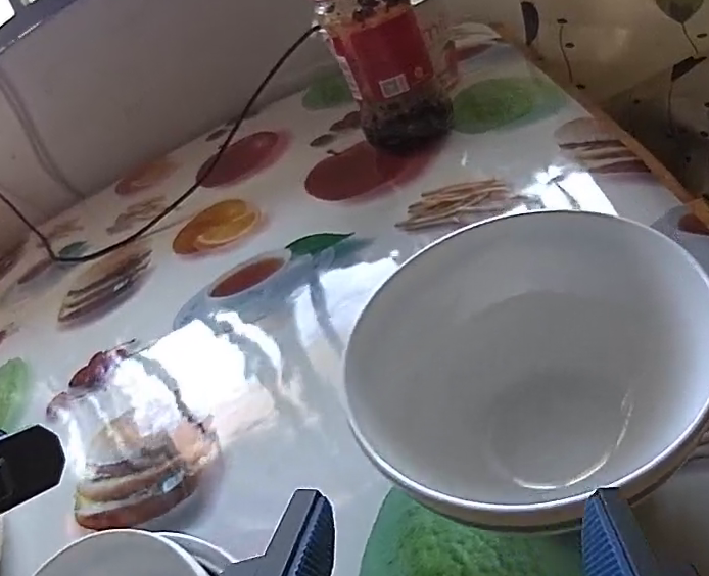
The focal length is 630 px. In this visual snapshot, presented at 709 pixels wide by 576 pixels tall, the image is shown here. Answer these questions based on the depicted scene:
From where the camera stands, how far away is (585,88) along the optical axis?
1.646 feet

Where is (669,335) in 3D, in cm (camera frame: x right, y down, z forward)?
(9.4, 1.3, 17.1)

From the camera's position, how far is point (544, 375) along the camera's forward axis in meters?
0.205

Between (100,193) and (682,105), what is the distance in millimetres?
589

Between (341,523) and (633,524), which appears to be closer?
(633,524)

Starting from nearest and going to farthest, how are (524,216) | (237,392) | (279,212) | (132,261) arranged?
(524,216)
(237,392)
(279,212)
(132,261)

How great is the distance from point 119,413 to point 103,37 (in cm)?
42.8

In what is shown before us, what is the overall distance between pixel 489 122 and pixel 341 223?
0.130 m

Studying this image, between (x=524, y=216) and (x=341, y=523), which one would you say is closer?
(x=524, y=216)

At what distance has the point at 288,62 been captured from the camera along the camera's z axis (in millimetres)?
623

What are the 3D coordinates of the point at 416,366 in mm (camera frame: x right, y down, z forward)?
(20, 25, 203)

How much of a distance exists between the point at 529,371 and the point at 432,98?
0.266m

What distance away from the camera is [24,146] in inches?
25.10

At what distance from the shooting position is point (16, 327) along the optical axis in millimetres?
505

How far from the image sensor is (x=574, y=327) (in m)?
0.200

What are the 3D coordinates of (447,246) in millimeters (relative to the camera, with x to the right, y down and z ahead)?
(32, -14, 215)

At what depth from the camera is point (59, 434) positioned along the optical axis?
35.8cm

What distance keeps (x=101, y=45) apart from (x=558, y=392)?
1.942 ft

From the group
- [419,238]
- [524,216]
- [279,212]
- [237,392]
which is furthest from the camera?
[279,212]

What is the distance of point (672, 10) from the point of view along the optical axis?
39.6cm

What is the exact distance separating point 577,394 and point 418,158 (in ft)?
0.859

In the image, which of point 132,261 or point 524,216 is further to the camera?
point 132,261

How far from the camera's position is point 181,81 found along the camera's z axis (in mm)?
624
